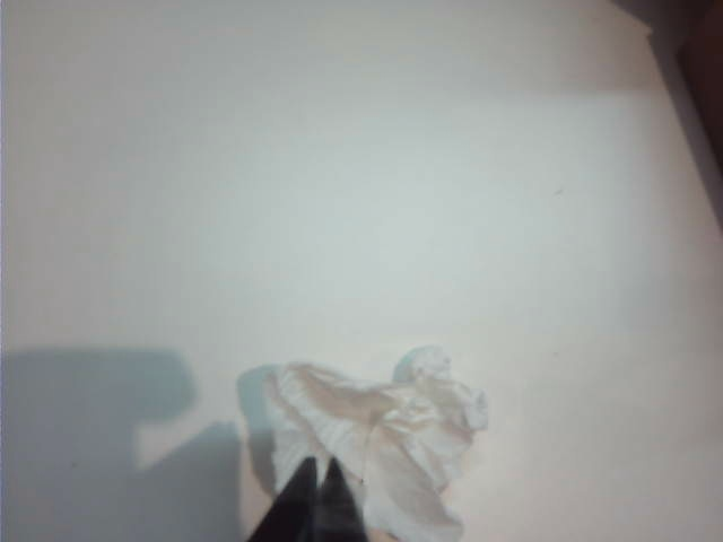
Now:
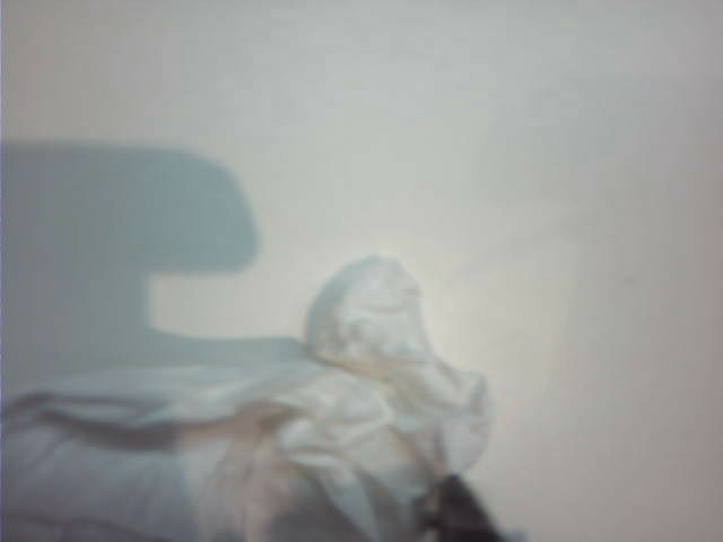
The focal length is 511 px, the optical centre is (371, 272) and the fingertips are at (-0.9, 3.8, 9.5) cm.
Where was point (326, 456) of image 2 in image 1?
[405, 427]
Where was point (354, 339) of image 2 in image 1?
[419, 375]
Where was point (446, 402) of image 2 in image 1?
[462, 397]
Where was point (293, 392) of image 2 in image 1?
[390, 390]
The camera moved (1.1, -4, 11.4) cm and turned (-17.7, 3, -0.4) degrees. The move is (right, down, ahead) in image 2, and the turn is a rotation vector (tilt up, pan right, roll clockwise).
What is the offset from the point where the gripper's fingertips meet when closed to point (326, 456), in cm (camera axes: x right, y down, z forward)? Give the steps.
Match in image 1: (405, 427)
Lens distortion: small
With the camera's turn undone = (405, 427) rotated by (17.7, -3, 0.4) degrees = (377, 265)
Disparity in y = 265 - 456 = -191 px
Pixels from centre = 265 - 272 = -7 px
Depth = (focal length · move down - pixels from centre · move ahead) / disparity = (511 · (-4) - (-7) · 11.4) / (-191) = (-2044 - (-79.8)) / (-191) = -1964.2 / (-191) = 10.3 cm
Right of the camera = (x - centre x) · depth / focal length = (326 - 371) · 10.3 / 511 = -0.9 cm
Down from the camera = (y - centre y) · depth / focal length = (456 - 272) · 10.3 / 511 = 3.7 cm
Offset = (right, down, depth) - fingertips = (-0.9, 3.7, 10.3) - (-0.9, 3.8, 9.5) = (0.0, -0.1, 0.8) cm
Between the fingers? maybe
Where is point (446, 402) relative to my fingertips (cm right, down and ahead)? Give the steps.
Match in image 1: (462, 397)
Lens distortion: small
With the camera's turn undone = (462, 397) rotated by (17.7, -3, 0.4) degrees = (432, 237)
Disparity in y = 237 - 402 = -165 px
Pixels from centre = 237 - 272 = -35 px
Depth = (focal length · move down - pixels from centre · move ahead) / disparity = (511 · (-4) - (-35) · 11.4) / (-165) = (-2044 - (-399)) / (-165) = -1645 / (-165) = 10.0 cm
Right of the camera = (x - centre x) · depth / focal length = (446 - 371) · 10.0 / 511 = 1.5 cm
Down from the camera = (y - centre y) · depth / focal length = (402 - 272) · 10.0 / 511 = 2.5 cm
Offset = (right, down, depth) - fingertips = (1.5, 2.5, 10.0) - (-0.9, 3.8, 9.5) = (2.4, -1.3, 0.5) cm
Between the fingers? maybe
